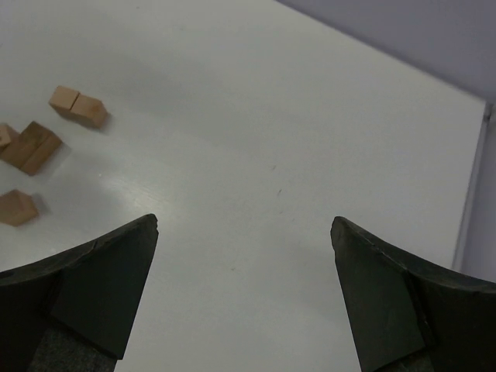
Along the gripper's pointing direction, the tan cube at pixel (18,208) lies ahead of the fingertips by 11.8 cm.
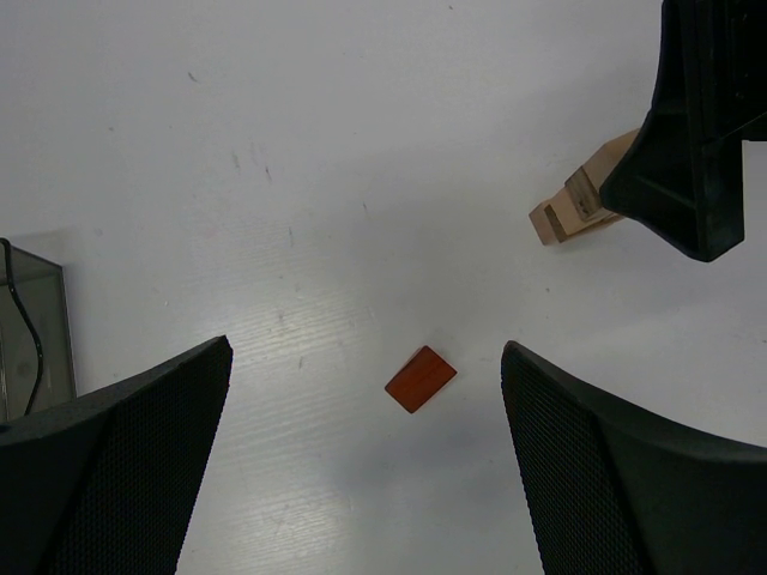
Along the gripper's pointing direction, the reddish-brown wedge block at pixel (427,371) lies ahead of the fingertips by 8.9 cm.
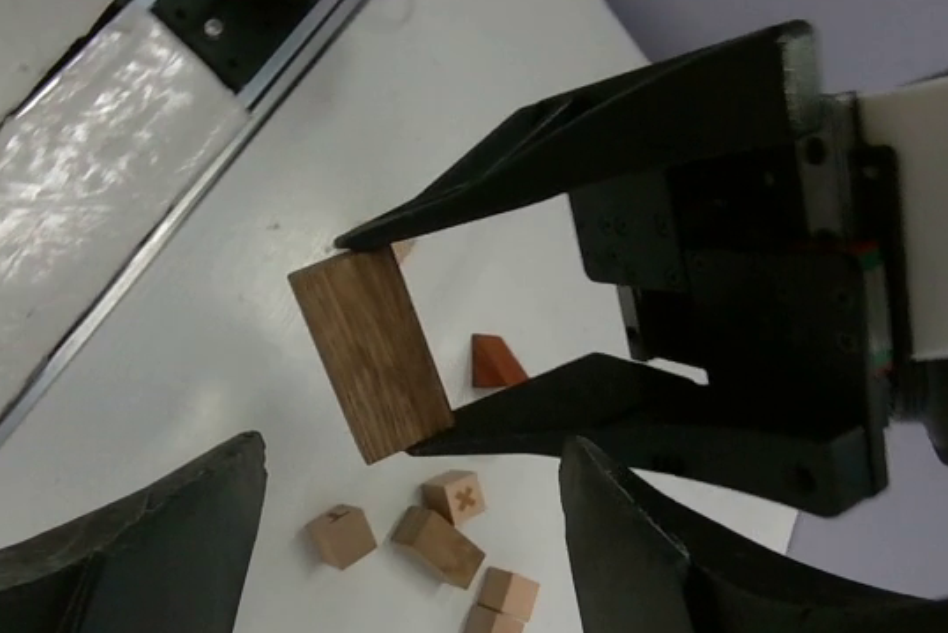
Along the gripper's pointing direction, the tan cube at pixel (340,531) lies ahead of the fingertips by 11.9 cm.
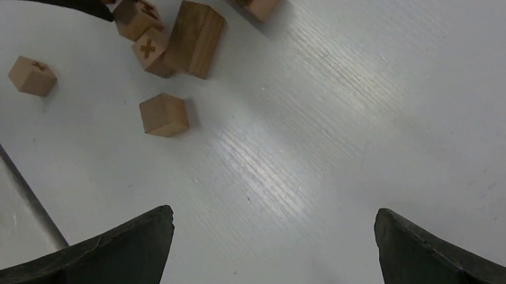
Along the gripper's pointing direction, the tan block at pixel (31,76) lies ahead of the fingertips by 24.6 cm.
